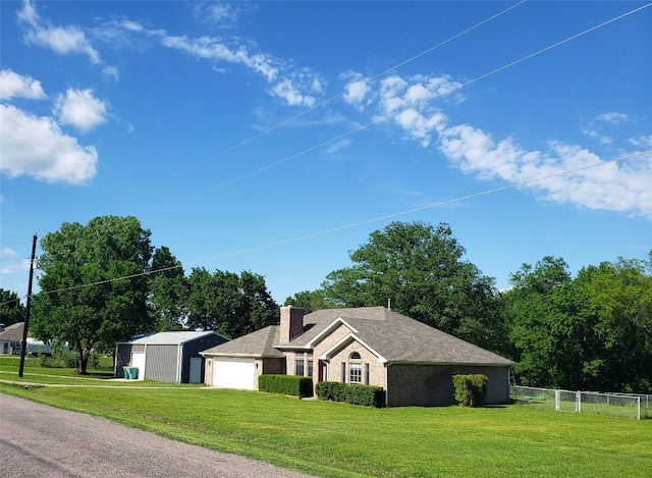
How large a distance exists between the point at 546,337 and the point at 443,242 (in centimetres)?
1330

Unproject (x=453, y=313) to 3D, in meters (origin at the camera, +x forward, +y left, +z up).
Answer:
(53.41, -11.72, -6.82)

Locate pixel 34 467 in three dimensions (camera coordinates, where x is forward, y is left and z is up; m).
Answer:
(11.74, 5.88, -4.60)

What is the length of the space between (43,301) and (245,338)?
22.0m

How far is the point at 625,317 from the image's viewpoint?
172 feet

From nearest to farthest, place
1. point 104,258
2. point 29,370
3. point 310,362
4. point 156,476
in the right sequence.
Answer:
1. point 156,476
2. point 310,362
3. point 29,370
4. point 104,258

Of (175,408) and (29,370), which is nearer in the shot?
(175,408)

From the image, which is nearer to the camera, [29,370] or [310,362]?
[310,362]

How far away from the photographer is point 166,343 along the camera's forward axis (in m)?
47.1

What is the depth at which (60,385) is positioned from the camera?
115ft

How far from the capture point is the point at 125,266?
5638 cm

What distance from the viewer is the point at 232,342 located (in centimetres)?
4450

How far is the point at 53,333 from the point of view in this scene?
5309 cm

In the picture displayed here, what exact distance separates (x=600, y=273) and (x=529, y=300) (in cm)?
719

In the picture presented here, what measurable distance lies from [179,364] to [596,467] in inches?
1410

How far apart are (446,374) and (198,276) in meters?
41.6

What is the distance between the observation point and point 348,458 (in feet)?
47.9

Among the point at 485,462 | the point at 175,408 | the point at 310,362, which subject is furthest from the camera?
the point at 310,362

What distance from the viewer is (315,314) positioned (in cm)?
4653

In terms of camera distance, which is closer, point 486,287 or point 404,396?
point 404,396

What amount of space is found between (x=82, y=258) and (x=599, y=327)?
206 feet

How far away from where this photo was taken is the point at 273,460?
13.5 meters

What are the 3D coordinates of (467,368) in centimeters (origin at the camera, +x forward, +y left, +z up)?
(3603, -873, -800)
